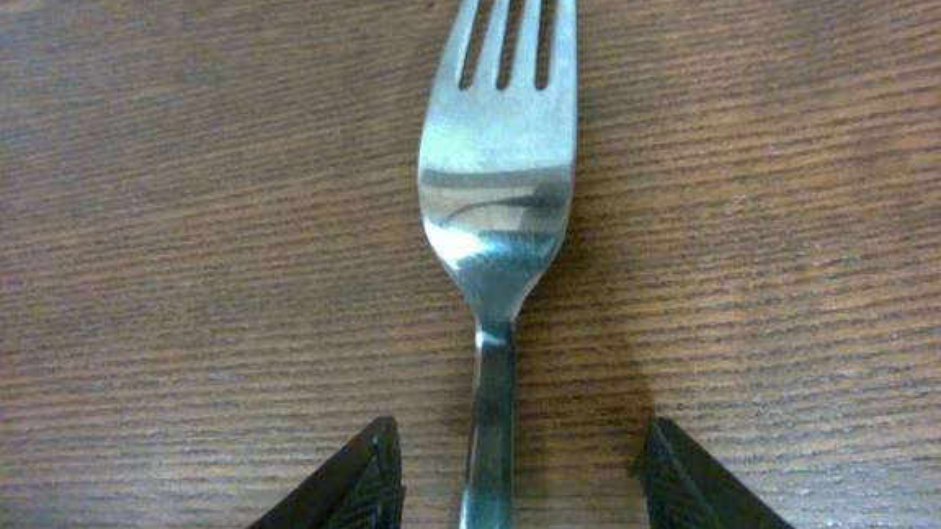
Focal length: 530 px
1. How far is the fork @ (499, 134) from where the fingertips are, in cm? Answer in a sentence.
From the fingertips, the distance to the fork @ (499, 134) comes to 5.6 centimeters.
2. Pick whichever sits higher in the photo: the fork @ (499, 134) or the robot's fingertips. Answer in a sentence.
The fork @ (499, 134) is higher in the photo.
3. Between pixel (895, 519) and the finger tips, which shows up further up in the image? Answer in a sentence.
In the image, the finger tips appear further up.
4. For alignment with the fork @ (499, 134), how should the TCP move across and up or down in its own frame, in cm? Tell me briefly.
The gripper should go 0.3 centimeters left and 5.0 centimeters up.
